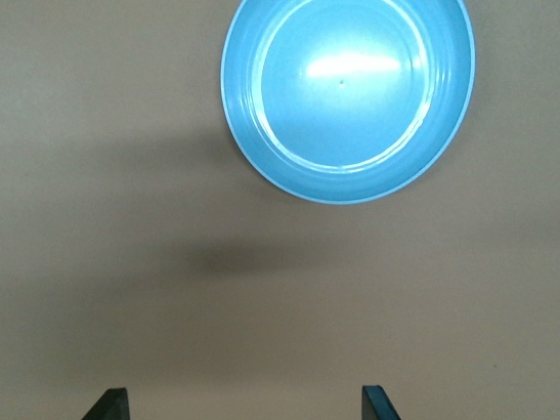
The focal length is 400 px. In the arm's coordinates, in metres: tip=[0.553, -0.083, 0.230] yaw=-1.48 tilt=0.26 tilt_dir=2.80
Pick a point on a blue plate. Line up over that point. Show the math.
Blue plate: pixel (348, 92)
Going straight down, the gripper lands at: (284, 227)
Gap right in the image ≈ 0.054 m
Gap up in the image ≈ 0.121 m
Image right, in the arm's axes = (cos(yaw), sin(yaw)) = (cos(-1.48), sin(-1.48)) = (0.091, -0.996)
Image up, in the arm's axes = (-sin(yaw), cos(yaw)) = (0.996, 0.091)
Move = gap right × image right + gap up × image up = 0.054 × (0.091, -0.996) + 0.121 × (0.996, 0.091) = (0.125, -0.043) m
Goal = tip + move = (0.553, -0.083) + (0.125, -0.043) = (0.678, -0.126) m
Distance to move = √(0.125² + (-0.043)²) = 0.132 m
Lined up before moving (within 0.02 m)? 0.132 ≥ 0.02, so no
